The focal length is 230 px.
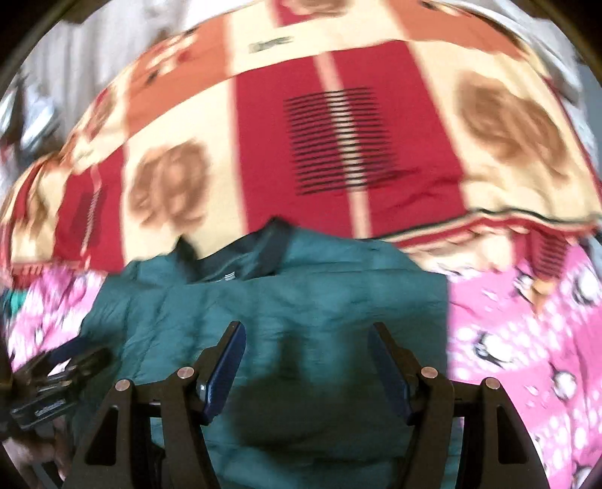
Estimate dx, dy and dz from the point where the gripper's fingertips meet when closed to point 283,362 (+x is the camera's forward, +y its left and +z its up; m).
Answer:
(0.037, 0.016, -0.037)

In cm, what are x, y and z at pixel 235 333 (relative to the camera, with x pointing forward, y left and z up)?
(10.3, 3.2, -3.1)

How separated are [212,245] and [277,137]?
6.48 inches

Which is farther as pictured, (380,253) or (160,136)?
(160,136)

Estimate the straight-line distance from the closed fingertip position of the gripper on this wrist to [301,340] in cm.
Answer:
5.3

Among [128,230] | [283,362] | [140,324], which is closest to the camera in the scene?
[283,362]

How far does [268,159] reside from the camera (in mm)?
260

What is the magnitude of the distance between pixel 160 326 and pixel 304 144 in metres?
0.257

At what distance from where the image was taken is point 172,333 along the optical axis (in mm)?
189

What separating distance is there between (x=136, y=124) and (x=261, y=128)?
0.951ft

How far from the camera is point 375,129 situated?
0.748ft

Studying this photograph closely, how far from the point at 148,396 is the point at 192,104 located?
38.4cm

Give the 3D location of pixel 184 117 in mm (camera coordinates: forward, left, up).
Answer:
(274, 188, 234)

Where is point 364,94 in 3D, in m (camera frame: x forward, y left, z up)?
(0.223, -0.076, 0.213)

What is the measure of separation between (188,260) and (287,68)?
0.299 m

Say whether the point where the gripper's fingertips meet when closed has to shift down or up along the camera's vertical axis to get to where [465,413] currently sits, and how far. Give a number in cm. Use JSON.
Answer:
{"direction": "down", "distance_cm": 1.8}

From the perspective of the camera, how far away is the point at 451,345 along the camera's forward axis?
19.8 cm

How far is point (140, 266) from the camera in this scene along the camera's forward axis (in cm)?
30.1

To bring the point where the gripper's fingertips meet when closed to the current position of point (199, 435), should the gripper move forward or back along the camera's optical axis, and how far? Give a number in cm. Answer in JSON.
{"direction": "back", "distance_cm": 8.0}

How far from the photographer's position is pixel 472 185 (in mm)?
211

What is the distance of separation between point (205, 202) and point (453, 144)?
12.86 inches

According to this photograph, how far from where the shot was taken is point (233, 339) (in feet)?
0.321

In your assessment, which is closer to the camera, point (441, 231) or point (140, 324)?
point (140, 324)

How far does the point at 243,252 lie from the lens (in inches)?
10.68

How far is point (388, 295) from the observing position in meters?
0.199

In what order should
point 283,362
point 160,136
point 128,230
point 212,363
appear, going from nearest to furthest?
point 212,363
point 283,362
point 160,136
point 128,230

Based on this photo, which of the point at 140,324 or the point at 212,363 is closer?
the point at 212,363
